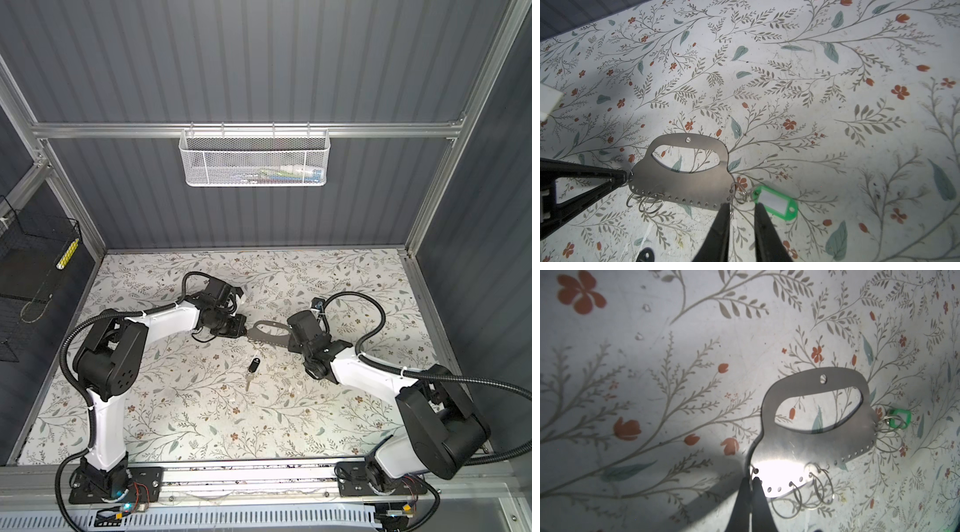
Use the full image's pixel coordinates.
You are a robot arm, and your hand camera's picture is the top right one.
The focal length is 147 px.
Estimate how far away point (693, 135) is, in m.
0.21
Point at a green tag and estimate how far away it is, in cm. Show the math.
Pixel: (776, 203)
Endpoints: (753, 192), (796, 213)
Size in the image = √((796 - 753)² + (213 - 192)²) = 48 px
True size ≈ 4.9 cm
Depth = focal length · true size / size in the image = 147 · 4.9 / 48 = 15.0 cm
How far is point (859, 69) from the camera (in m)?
0.19
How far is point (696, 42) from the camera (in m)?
0.26
